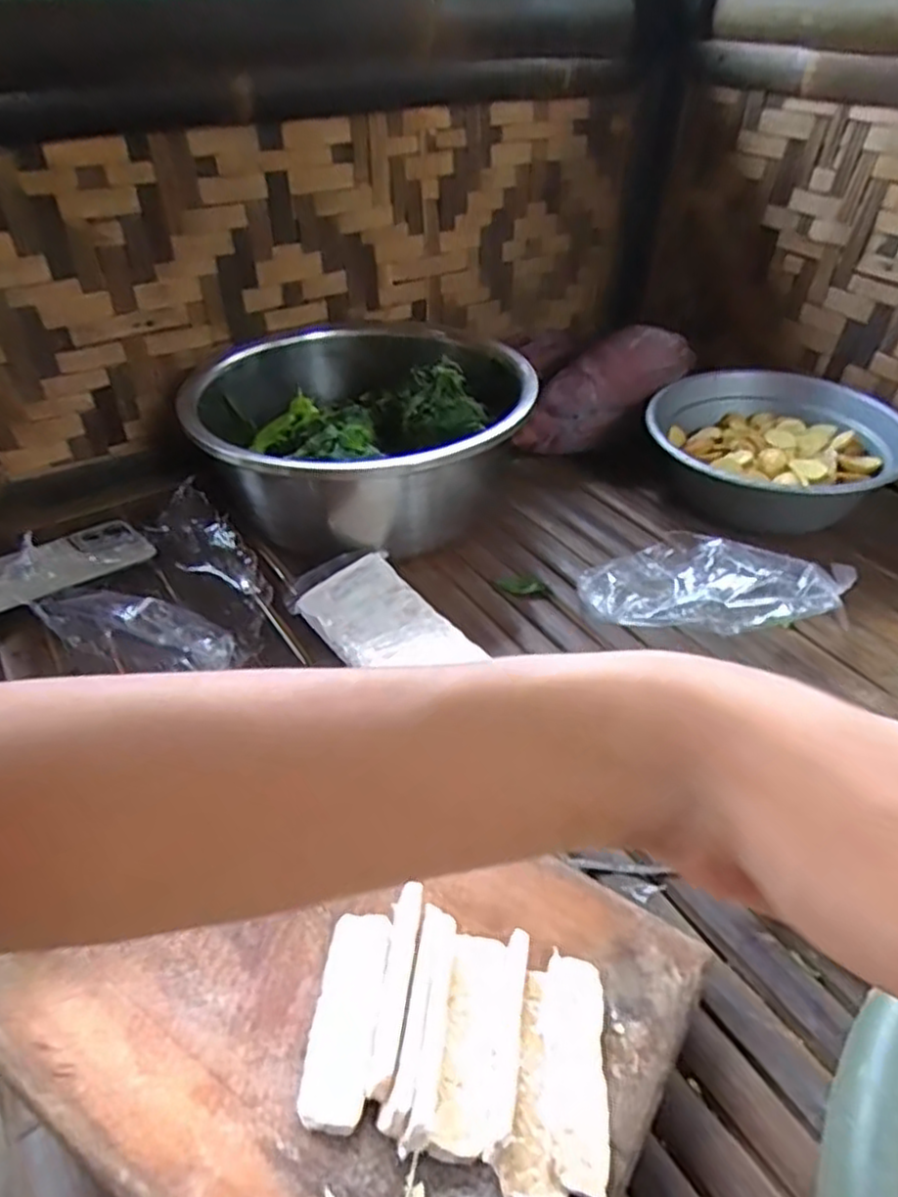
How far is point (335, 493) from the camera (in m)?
0.62
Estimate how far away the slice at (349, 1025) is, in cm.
33.6
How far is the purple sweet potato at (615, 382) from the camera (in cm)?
77.9
